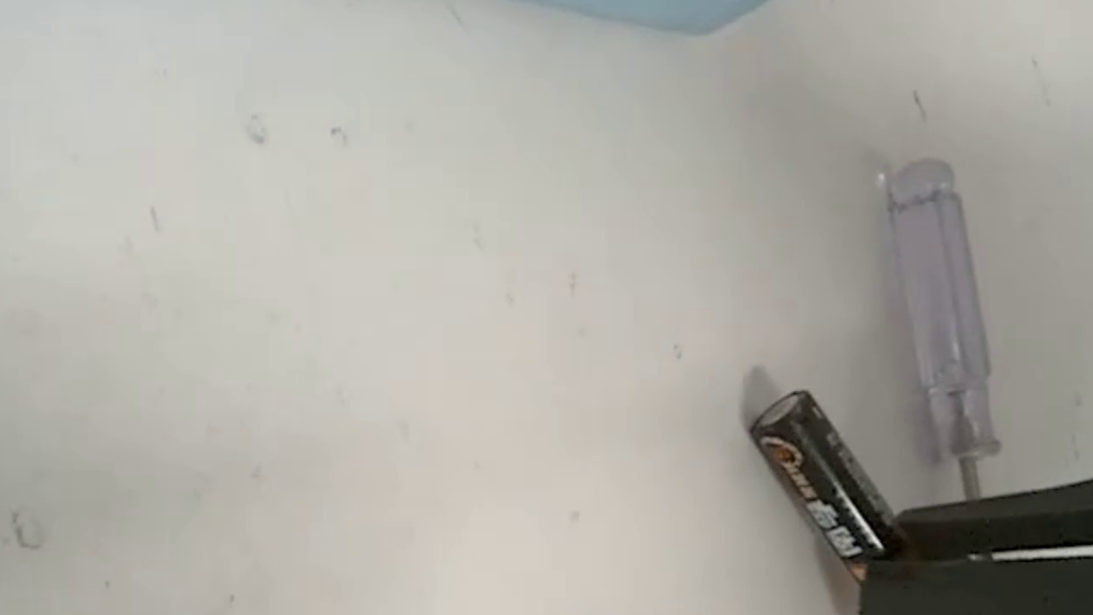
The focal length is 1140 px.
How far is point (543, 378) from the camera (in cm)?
21.1
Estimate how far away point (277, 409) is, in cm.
17.3
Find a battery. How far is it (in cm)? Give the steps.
Position in the image: (846, 513)
Endpoints: (772, 403), (880, 559)
Apparent size = √((880 − 772)² + (559 − 403)²) = 190 px
True size ≈ 3.8 cm
Distance = focal length × true size / apparent size = 1140 × 3.8 / 190 = 22.8 cm
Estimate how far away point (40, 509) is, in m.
0.147
